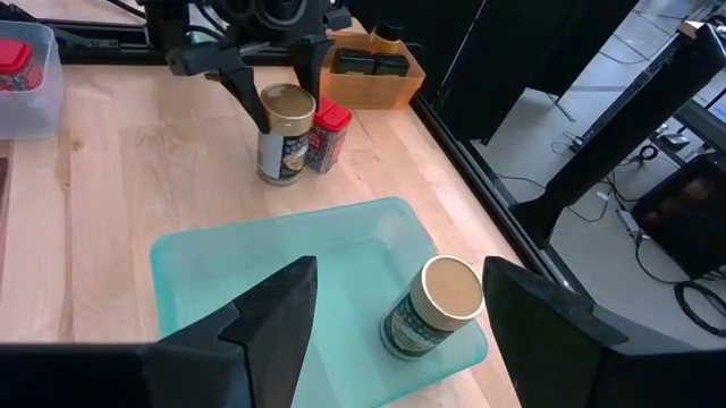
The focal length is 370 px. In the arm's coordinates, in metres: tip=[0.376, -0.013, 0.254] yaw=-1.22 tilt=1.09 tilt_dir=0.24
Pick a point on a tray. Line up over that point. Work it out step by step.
Tray: at (343, 297)
Spot straight below the gripper: below the image
Gap right in the image ≈ 0.021 m
Gap up in the image ≈ 0.124 m
Image right, in the arm's axes = (cos(yaw), sin(yaw)) = (cos(-1.22), sin(-1.22)) = (0.344, -0.939)
Image up, in the arm's axes = (-sin(yaw), cos(yaw)) = (0.939, 0.344)
Move = gap right · image right + gap up · image up = 0.021 · (0.344, -0.939) + 0.124 · (0.939, 0.344) = (0.124, 0.023) m
Target = tip + move = (0.376, -0.013) + (0.124, 0.023) = (0.500, 0.010) m
Distance to move = √(0.124² + 0.023²) = 0.126 m
Lined up before moving (within 0.02 m)? 0.126 ≥ 0.02, so no
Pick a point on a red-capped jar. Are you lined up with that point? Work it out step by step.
Red-capped jar: at (327, 135)
Spot straight below the gripper: below the image
Gap right in the image ≈ -0.018 m
Gap up in the image ≈ 0.294 m
Image right, in the arm's axes = (cos(yaw), sin(yaw)) = (cos(-1.22), sin(-1.22)) = (0.344, -0.939)
Image up, in the arm's axes = (-sin(yaw), cos(yaw)) = (0.939, 0.344)
Move = gap right · image right + gap up · image up = -0.018 · (0.344, -0.939) + 0.294 · (0.939, 0.344) = (0.270, 0.118) m
Target = tip + move = (0.376, -0.013) + (0.270, 0.118) = (0.646, 0.105) m
Distance to move = √(0.270² + 0.118²) = 0.295 m
Lined up (within 0.02 m)? 0.295 ≥ 0.02, so no
